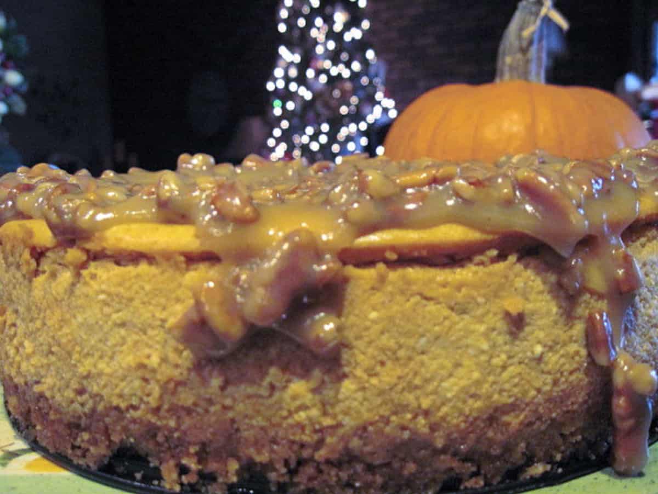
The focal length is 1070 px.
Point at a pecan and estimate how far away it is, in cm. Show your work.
Pixel: (285, 276)
Opposite edges: (243, 314), (318, 248)
Apparent size = √((318 − 243)² + (314 − 248)²) = 100 px
Real size ≈ 2.8 cm
Depth = focal length × real size ÷ apparent size = 1070 × 2.8 ÷ 100 = 30.0 cm
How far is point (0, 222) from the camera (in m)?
0.376
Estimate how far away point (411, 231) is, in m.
0.314
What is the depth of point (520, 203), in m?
0.317
